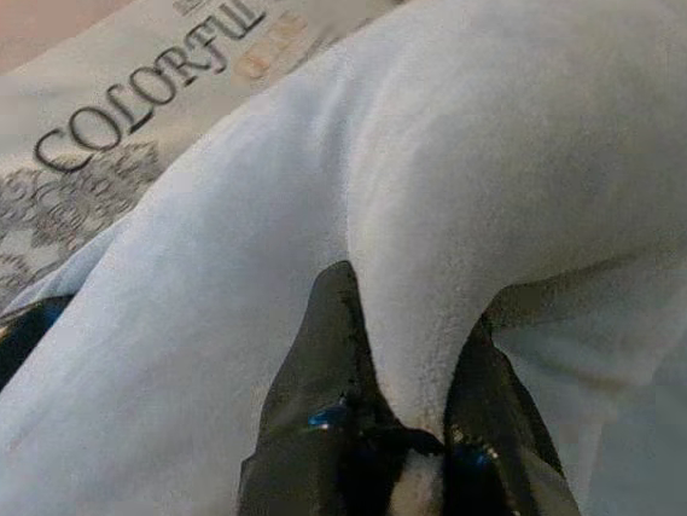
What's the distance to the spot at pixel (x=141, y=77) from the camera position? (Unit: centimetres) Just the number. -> 58.3
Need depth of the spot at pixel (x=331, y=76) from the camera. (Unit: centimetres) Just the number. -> 11.8
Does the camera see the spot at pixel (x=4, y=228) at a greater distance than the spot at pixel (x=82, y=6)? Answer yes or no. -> no
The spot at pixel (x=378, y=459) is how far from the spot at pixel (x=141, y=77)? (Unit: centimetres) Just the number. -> 63.0
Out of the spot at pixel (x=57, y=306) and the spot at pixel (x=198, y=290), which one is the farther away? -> spot at pixel (x=57, y=306)
